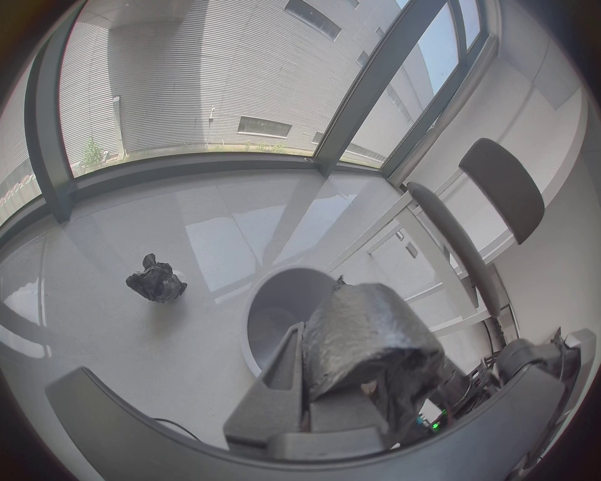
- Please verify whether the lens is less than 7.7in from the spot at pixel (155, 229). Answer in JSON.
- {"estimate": false}
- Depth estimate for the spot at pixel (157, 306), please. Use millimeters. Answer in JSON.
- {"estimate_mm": 305}
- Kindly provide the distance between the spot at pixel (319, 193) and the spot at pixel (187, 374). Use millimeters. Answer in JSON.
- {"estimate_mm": 975}
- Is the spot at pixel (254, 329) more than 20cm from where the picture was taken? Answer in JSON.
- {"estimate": true}
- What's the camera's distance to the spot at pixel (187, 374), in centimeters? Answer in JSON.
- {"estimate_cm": 25.5}
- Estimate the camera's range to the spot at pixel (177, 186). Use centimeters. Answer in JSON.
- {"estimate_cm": 54.0}
